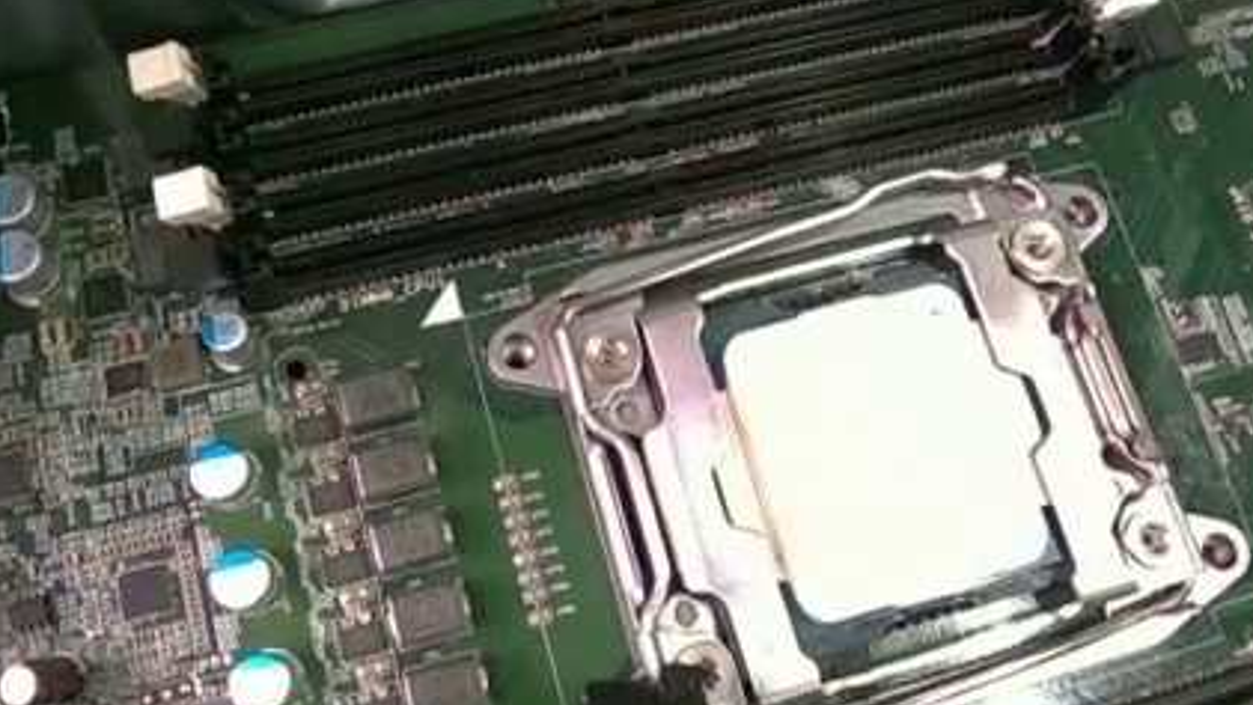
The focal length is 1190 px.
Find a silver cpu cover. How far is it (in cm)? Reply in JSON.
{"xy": [885, 498], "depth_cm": 16.7}
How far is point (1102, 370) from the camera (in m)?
0.18
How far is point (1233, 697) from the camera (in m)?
0.17
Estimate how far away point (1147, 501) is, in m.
0.17
